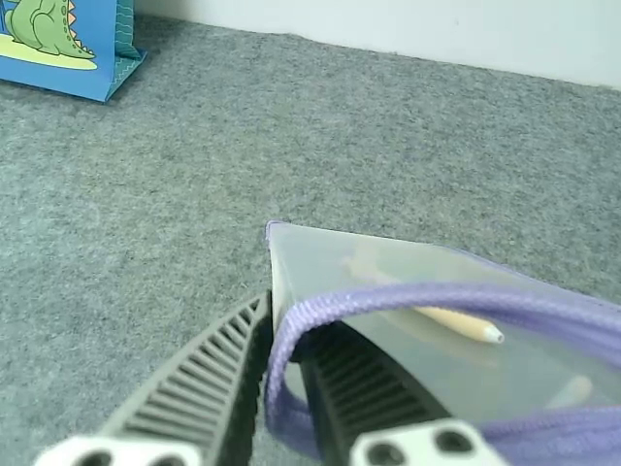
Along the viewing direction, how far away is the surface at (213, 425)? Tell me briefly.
81 millimeters or so.

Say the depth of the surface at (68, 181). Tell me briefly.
About 327 millimeters.

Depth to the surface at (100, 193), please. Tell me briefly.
It's roughly 322 millimeters from the lens.

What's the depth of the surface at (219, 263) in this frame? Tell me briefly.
The depth is 295 millimeters.

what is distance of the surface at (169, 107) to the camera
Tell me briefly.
Looks like 380 millimeters.

